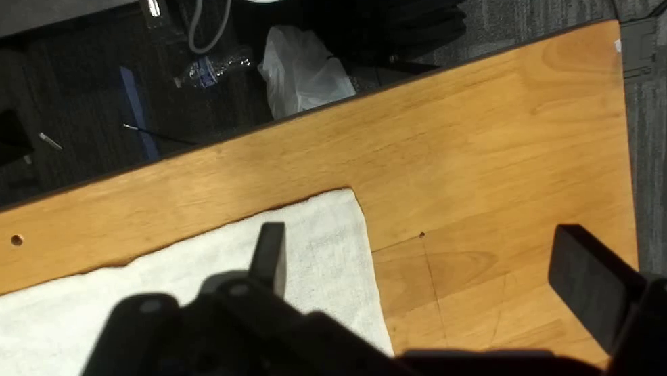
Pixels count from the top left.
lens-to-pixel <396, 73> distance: 1.000 m
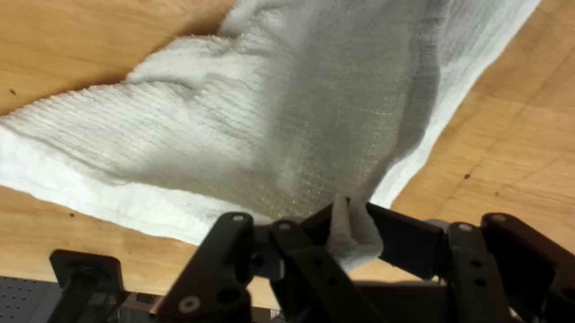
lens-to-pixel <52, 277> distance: 0.430 m
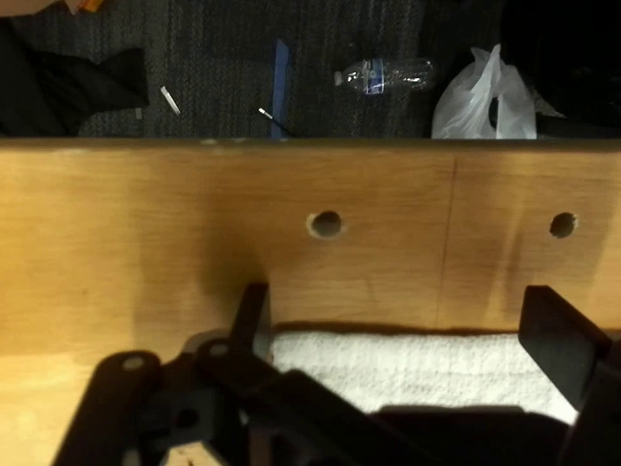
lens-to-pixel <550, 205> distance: 0.152 m
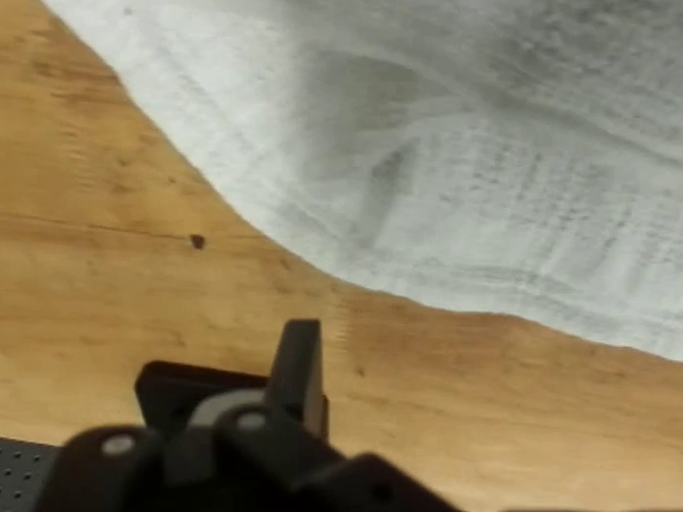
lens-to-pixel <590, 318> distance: 0.230 m
